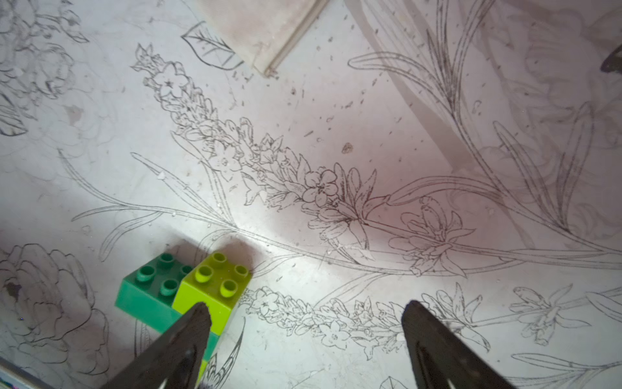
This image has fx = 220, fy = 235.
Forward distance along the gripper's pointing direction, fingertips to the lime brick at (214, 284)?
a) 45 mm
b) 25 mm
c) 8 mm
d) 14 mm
b
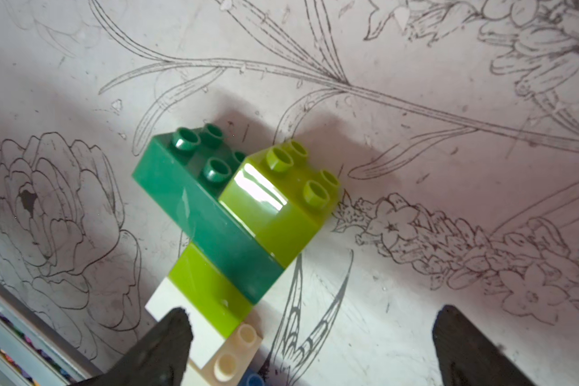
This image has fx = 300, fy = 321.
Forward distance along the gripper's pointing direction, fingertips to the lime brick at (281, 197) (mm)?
17 mm
